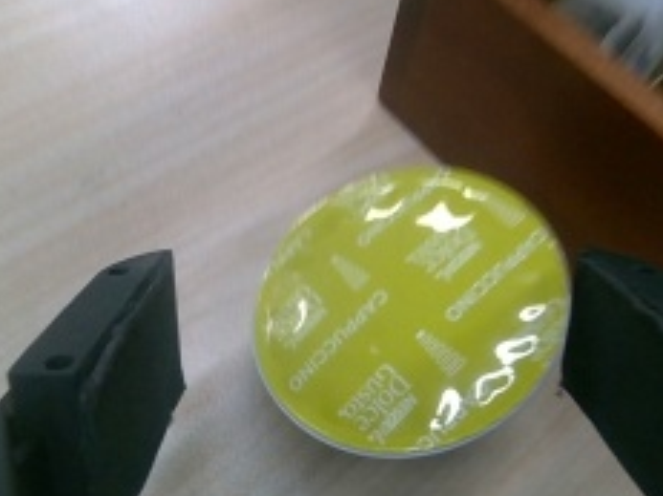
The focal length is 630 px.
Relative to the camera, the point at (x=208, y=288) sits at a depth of 143 millimeters.
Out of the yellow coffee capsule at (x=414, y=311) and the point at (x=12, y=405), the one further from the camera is the yellow coffee capsule at (x=414, y=311).
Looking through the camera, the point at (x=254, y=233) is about 150 millimeters away.
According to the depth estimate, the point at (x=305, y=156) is 162 millimeters from the camera.
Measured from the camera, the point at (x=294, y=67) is 175 millimeters away.
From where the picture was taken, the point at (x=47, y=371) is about 67 millimeters away.
